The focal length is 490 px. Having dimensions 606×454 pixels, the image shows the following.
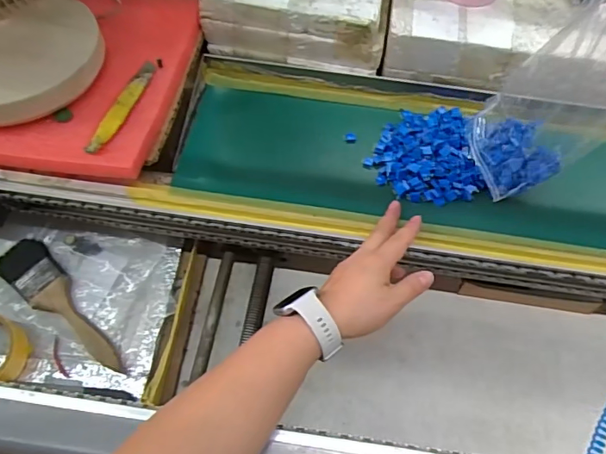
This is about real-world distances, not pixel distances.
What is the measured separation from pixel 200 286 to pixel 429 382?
0.28 metres

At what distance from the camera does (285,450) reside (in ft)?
1.33

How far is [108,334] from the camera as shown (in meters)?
0.53

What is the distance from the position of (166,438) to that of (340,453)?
5.66 inches

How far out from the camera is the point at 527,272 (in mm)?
490

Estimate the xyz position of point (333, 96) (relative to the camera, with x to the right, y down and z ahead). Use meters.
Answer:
(0.037, -0.154, 0.579)

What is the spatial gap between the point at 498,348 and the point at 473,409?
7.6cm

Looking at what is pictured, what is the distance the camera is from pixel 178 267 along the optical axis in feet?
1.92

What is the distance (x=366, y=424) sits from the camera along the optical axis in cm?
51.6

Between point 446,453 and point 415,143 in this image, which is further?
point 415,143

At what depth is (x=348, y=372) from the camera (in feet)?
1.79

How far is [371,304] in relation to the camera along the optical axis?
0.41 metres

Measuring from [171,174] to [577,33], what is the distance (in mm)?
483

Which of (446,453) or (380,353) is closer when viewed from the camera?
(446,453)

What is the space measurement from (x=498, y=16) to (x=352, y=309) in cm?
40.6

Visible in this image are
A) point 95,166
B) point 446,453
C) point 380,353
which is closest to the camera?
point 446,453

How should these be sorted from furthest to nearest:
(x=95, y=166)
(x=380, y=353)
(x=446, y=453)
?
(x=380, y=353)
(x=95, y=166)
(x=446, y=453)

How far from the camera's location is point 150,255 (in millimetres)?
576

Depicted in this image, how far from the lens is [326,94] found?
57.9 centimetres

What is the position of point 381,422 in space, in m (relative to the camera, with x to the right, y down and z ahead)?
(0.084, 0.207, 0.517)

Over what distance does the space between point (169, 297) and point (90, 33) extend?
12.15 inches

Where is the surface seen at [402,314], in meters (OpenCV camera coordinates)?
(0.117, 0.103, 0.571)

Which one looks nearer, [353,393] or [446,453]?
[446,453]
